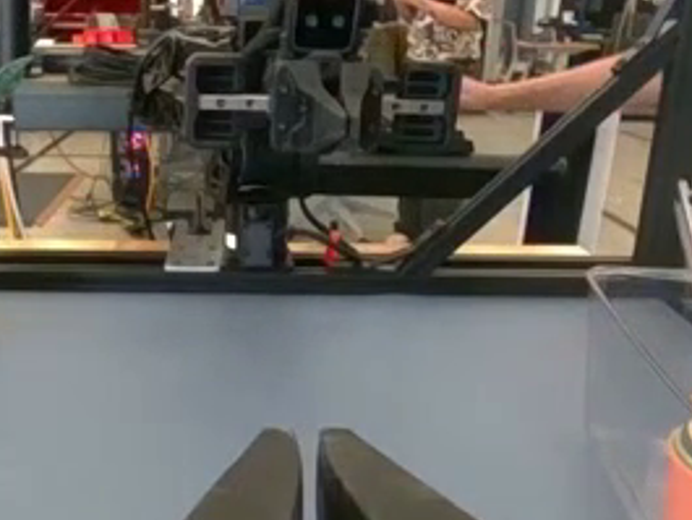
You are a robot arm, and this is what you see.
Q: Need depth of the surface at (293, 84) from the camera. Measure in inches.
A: The surface at (293, 84) sits about 21.8 in away.
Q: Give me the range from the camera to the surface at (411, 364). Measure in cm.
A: Looks like 61.5 cm.
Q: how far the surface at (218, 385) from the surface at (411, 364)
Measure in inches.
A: Somewhere around 5.7 in.
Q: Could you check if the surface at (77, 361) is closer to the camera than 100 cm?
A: Yes
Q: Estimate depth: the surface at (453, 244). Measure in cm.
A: Close to 76.7 cm.
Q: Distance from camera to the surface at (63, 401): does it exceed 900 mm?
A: No
